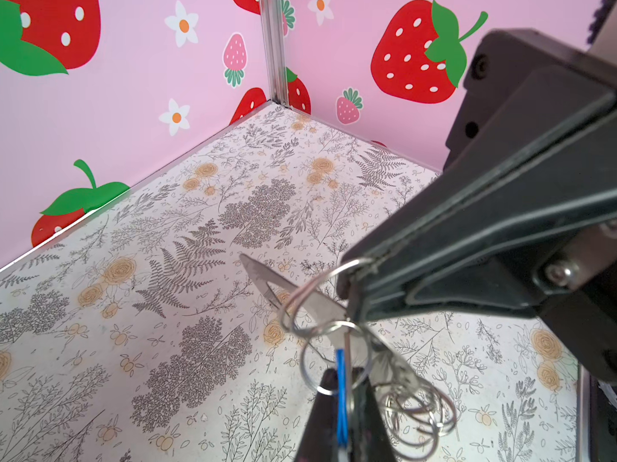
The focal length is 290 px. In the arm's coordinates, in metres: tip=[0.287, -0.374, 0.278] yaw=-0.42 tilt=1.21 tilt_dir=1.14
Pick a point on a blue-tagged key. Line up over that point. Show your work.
Blue-tagged key: at (342, 393)
Spot straight below the gripper: below the picture
Gap right in the picture ~ -0.001 m
Gap up in the picture ~ -0.006 m (as if seen from straight overhead; perspective puts the point's pixel above the landing spot)
Picture right, in the arm's axes = (cos(yaw), sin(yaw)) = (cos(-0.42), sin(-0.42)) = (0.913, -0.408)
Picture up, in the arm's axes = (-sin(yaw), cos(yaw)) = (0.408, 0.913)
Move = gap right * picture right + gap up * picture up = -0.001 * (0.913, -0.408) + (-0.006) * (0.408, 0.913) = (-0.003, -0.005) m
New position = tip + move = (0.287, -0.374) + (-0.003, -0.005) = (0.284, -0.379) m
Length of the move = sqrt((-0.003)**2 + (-0.005)**2) = 0.006 m
Already lined up (within 0.02 m)? 0.006 < 0.02, so yes
